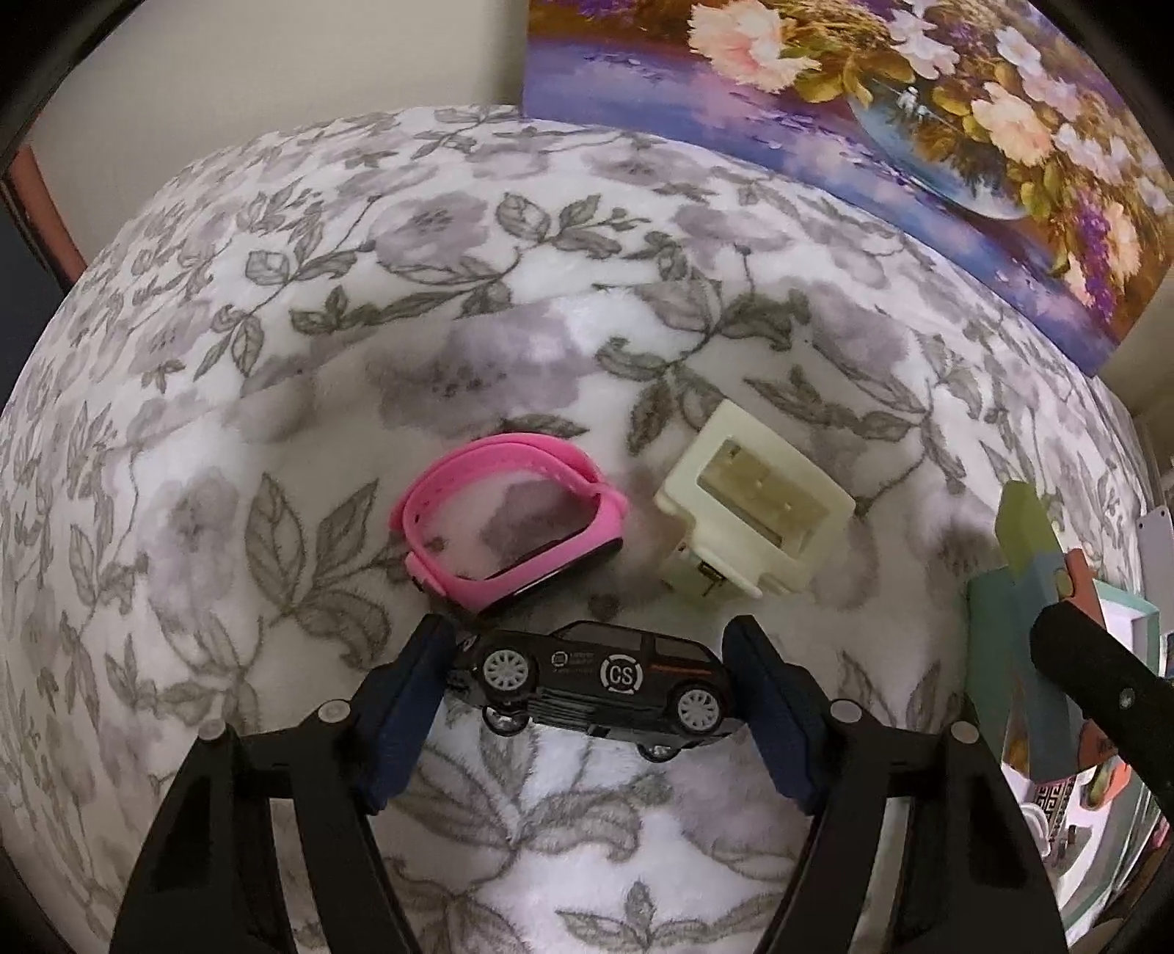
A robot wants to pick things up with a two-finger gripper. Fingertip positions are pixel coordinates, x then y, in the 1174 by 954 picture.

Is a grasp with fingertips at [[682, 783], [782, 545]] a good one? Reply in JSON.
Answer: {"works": false, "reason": "finger_hits_object"}

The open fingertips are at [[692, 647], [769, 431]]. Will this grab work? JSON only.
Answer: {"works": true}

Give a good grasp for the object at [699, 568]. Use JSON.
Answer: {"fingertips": [[708, 400], [737, 652]]}

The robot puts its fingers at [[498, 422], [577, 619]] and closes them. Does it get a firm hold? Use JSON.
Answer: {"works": true}

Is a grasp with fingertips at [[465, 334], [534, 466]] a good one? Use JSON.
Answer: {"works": false, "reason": "finger_hits_object"}

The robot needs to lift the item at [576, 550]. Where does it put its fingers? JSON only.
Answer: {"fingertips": [[458, 430], [561, 630]]}

